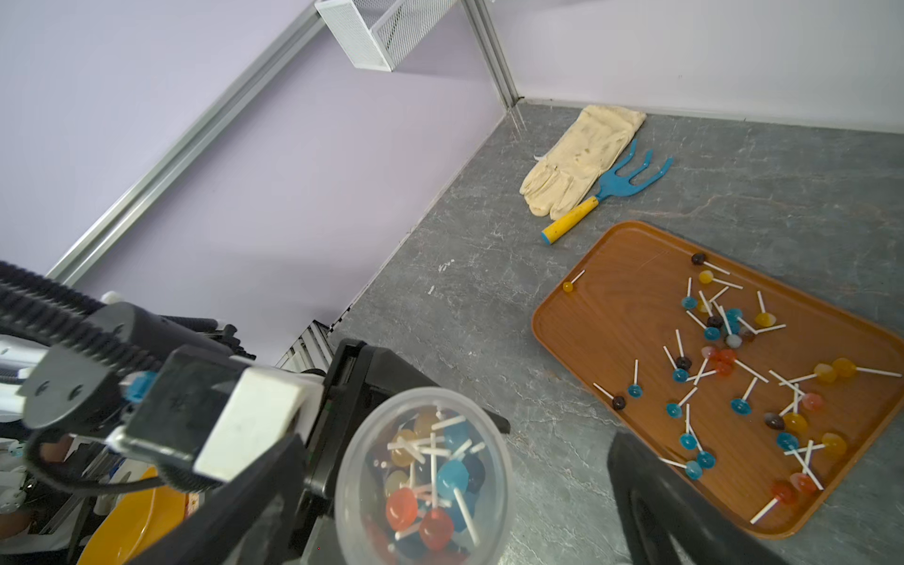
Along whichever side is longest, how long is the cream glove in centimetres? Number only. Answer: 24.8
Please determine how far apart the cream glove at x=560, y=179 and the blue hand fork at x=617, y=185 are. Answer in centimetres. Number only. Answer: 9.7
